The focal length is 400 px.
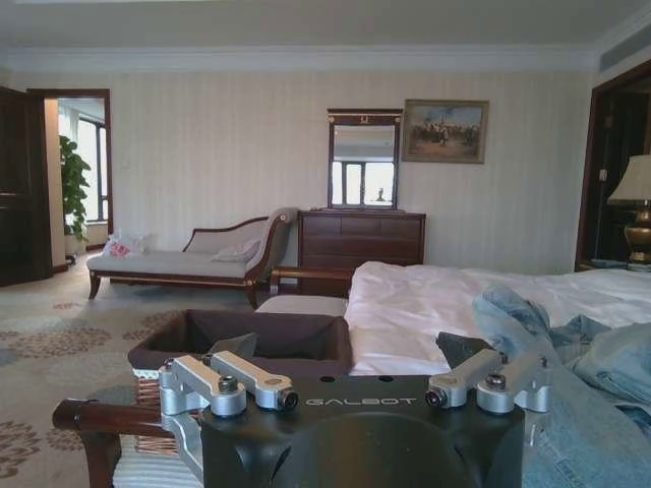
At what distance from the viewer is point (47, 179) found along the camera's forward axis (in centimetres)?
425.0

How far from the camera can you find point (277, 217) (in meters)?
3.456

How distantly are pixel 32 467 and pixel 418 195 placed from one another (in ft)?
11.655

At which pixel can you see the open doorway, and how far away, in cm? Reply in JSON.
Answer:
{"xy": [79, 169], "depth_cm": 504.8}

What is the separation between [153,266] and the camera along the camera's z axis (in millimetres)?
3576

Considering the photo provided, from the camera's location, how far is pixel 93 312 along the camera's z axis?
126.67 inches

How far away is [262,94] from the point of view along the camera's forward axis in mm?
4047

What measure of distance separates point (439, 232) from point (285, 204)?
1.605 m

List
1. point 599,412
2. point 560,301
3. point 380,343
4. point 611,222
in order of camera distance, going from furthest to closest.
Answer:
1. point 611,222
2. point 560,301
3. point 380,343
4. point 599,412

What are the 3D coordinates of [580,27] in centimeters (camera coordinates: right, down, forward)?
(219.5, -191.4, 344.3)

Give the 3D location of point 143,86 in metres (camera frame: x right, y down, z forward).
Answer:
(-1.872, -1.665, 4.095)

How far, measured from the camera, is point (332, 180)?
405.5cm

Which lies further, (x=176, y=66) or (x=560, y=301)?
(x=176, y=66)

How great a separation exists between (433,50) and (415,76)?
300 mm

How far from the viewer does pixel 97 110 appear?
4.238m

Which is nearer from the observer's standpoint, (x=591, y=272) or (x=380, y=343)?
(x=380, y=343)

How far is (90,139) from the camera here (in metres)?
4.860

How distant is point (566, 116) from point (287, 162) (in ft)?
9.098
